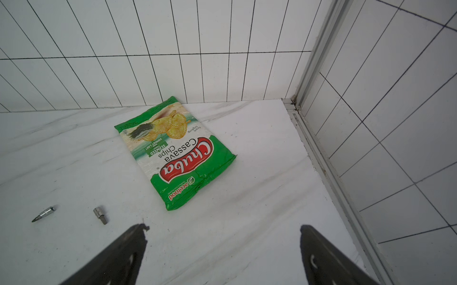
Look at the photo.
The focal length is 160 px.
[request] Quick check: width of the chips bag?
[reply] about 17.1 cm
